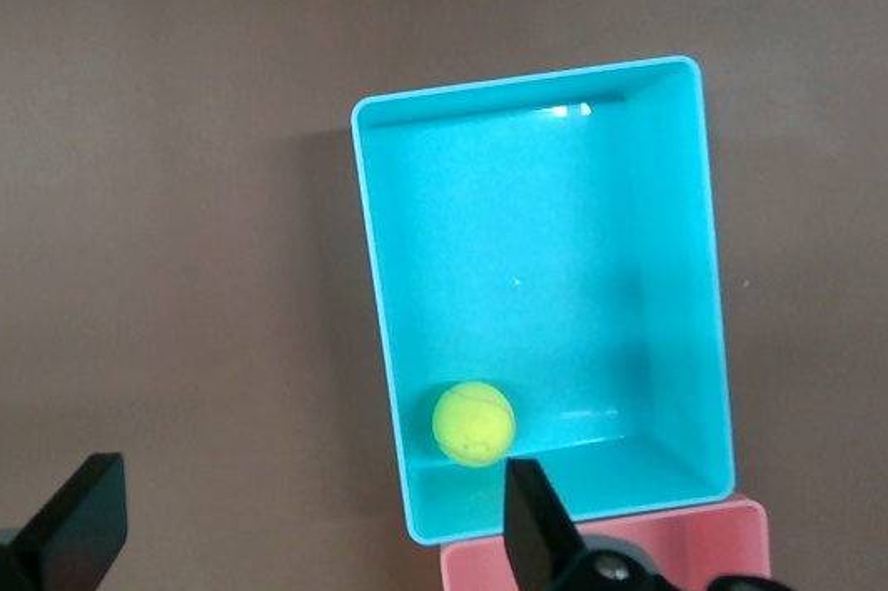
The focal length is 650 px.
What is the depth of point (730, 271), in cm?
55.4
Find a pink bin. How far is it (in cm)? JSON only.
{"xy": [473, 590], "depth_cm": 56.4}
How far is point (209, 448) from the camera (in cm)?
55.3
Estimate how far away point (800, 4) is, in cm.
53.8
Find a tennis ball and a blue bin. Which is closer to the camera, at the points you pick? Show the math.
Tennis ball: pixel (473, 424), depth ~ 49.6 cm
Blue bin: pixel (543, 236), depth ~ 54.7 cm
Comparison: 49.6 < 54.7
Answer: tennis ball
